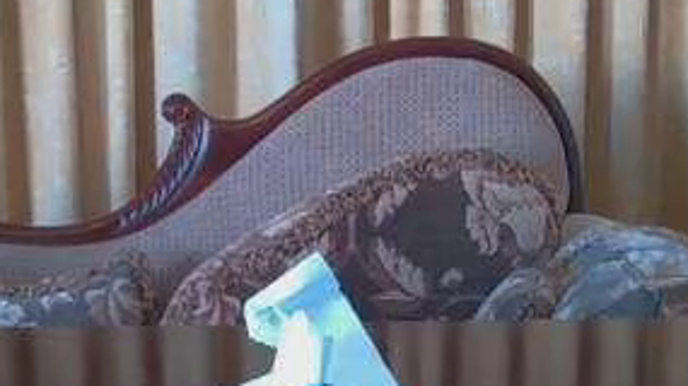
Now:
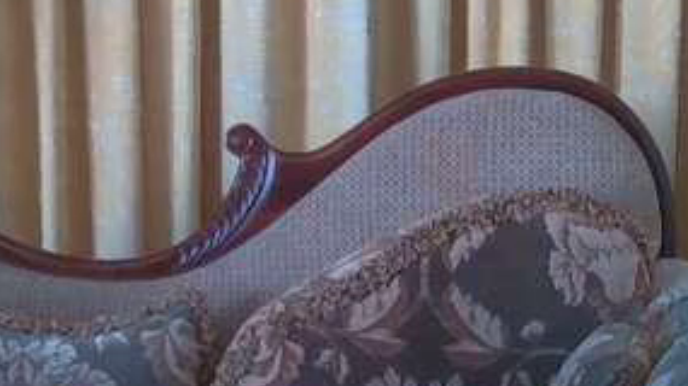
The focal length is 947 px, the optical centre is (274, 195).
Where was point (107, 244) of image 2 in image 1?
[46, 211]
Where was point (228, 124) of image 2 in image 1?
[162, 94]
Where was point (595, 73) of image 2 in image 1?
[508, 43]
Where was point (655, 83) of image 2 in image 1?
[564, 52]
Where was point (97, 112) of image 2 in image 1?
[33, 85]
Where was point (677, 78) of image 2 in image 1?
[585, 47]
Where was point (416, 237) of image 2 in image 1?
[343, 196]
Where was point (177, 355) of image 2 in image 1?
[120, 312]
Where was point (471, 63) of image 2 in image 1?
[393, 34]
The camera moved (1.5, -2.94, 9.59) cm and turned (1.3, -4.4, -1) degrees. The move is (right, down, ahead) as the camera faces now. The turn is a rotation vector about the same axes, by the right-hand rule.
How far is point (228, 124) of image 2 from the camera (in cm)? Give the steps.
Same point in image 1: (162, 94)
Lens distortion: small
With the camera's turn undone = (162, 94) rotated by (-1.3, 4.4, 1) degrees = (237, 115)
Shift in x = 237 - 228 = 9 px, too small to triangulate
Depth by eye ≈ 233.6 cm
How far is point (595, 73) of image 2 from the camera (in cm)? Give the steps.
Same point in image 1: (508, 43)
Lens distortion: small
With the camera's turn undone = (508, 43) rotated by (-1.3, 4.4, 1) degrees = (588, 67)
Shift in x = 588 - 595 = -7 px, too small to triangulate
Depth by eye ≈ 229.6 cm
